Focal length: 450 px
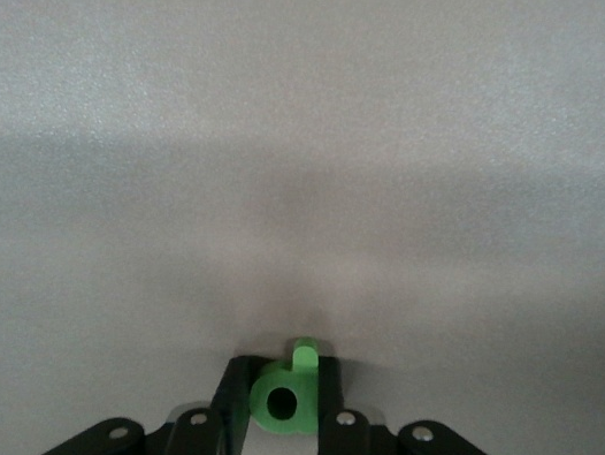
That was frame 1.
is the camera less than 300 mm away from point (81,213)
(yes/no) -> yes
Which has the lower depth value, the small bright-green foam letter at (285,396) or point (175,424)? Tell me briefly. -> The closer one is point (175,424).
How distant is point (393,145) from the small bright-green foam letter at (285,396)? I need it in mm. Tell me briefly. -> My estimate is 92 mm.
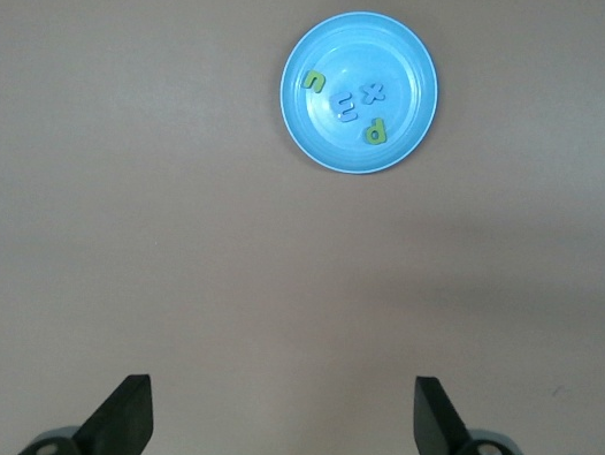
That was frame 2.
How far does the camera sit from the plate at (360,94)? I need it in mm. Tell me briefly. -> Somewhere near 584 mm.
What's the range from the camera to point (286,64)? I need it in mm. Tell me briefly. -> Around 592 mm.
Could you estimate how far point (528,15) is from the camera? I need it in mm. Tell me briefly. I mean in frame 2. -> Approximately 560 mm.
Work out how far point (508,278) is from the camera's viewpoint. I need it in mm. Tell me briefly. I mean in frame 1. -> Roughly 146 mm from the viewpoint.
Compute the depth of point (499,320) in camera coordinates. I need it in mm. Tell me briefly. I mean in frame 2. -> Looks like 626 mm.
